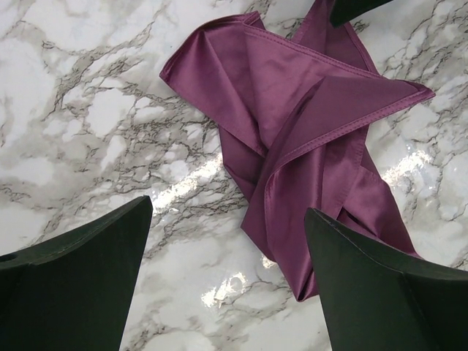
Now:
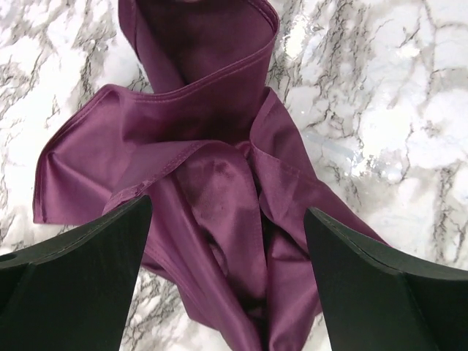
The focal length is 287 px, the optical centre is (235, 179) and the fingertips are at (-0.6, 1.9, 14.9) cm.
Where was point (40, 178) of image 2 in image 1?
[184, 46]
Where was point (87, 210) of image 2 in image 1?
[208, 94]
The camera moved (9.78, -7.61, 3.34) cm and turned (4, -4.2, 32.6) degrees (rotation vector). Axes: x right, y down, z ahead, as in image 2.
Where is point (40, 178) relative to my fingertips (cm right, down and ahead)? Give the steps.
Match in image 1: (184, 46)
Lens distortion: small
With the camera's turn undone = (184, 46) rotated by (-4, 4.2, -32.6) degrees = (150, 111)
Disparity in x = 150 - 40 = 110 px
Pixels from centre = 150 - 235 = -85 px
Depth = (focal length × move right - pixels from centre × move ahead) / disparity = (287 × 9.78 - (-85) × 3.34) / 110 = (2806.86 - (-283.9)) / 110 = 3090.76 / 110 = 28.1 cm
Right of the camera ≈ -19.4 cm
Down from the camera ≈ -0.1 cm
From the fingertips = (right, down, depth) - fingertips = (-19.4, -0.1, 28.1) - (-0.6, 1.9, 14.9) = (-18.8, -2.0, 13.2) cm
Between the fingers? no
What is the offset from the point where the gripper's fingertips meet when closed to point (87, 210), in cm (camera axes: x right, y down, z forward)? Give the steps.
Match in image 1: (208, 94)
Lens distortion: small
With the camera's turn undone = (208, 94) rotated by (-4, 4.2, -32.6) degrees = (193, 136)
Disparity in x = 193 - 87 = 106 px
Pixels from centre = 193 - 235 = -42 px
Depth = (focal length × move right - pixels from centre × move ahead) / disparity = (287 × 9.78 - (-42) × 3.34) / 106 = (2806.86 - (-140.28)) / 106 = 2947.14 / 106 = 27.8 cm
Right of the camera ≈ -14.5 cm
Down from the camera ≈ 3.0 cm
From the fingertips = (right, down, depth) - fingertips = (-14.5, 3.0, 27.8) - (-0.6, 1.9, 14.9) = (-13.9, 1.1, 12.9) cm
Between the fingers? no
